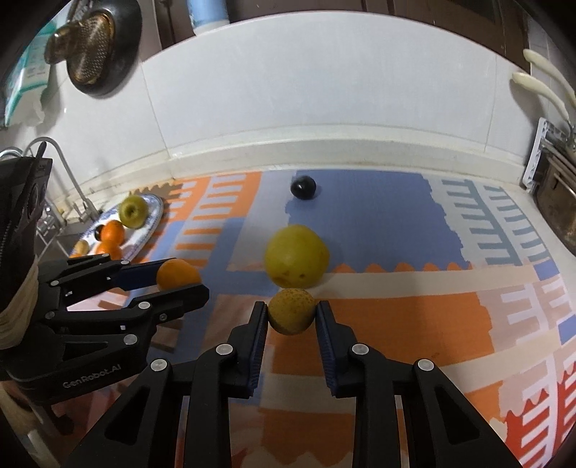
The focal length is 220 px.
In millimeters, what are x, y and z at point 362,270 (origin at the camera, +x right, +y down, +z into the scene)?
(61, 20, 185)

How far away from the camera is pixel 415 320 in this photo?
0.145m

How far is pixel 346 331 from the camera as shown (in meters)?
0.089

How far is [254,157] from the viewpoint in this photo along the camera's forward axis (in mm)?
332

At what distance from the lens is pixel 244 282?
0.626ft

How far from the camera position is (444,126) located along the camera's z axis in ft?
0.836

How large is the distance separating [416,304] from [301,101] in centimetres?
29.7

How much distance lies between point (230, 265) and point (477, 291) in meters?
0.239

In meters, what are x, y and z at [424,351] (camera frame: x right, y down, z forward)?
(0.096, 0.075, 0.127)

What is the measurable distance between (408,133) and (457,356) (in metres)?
0.311

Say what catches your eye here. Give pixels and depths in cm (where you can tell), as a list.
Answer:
- patterned mat (396, 324): 14.7 cm
- plate (151, 219): 26.6 cm
- faucet (68, 169)
- small speckled yellow-brown fruit (291, 311): 10.7 cm

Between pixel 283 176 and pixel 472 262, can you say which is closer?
pixel 472 262

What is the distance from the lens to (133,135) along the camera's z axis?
31.4 centimetres

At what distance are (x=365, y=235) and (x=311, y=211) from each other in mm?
68

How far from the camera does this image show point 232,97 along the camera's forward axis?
272 millimetres

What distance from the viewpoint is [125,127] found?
29.9cm

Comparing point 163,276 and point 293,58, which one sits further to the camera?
point 293,58

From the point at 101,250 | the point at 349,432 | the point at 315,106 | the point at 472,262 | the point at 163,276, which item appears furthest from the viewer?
the point at 315,106
